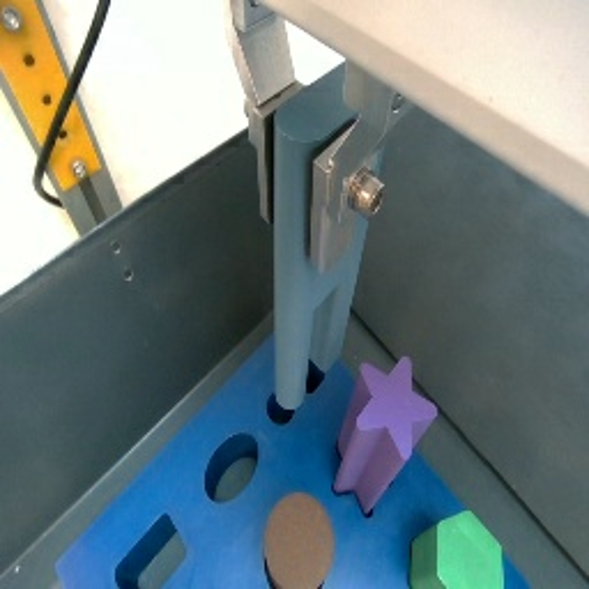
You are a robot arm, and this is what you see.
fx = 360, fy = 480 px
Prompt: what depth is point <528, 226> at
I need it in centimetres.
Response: around 30 cm

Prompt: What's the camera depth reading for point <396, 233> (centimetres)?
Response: around 36 cm

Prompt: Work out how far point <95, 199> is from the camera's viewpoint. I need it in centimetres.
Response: around 29 cm

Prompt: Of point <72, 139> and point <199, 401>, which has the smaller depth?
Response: point <72, 139>

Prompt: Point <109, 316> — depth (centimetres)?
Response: around 27 cm

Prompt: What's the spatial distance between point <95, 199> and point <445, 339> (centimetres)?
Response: around 32 cm

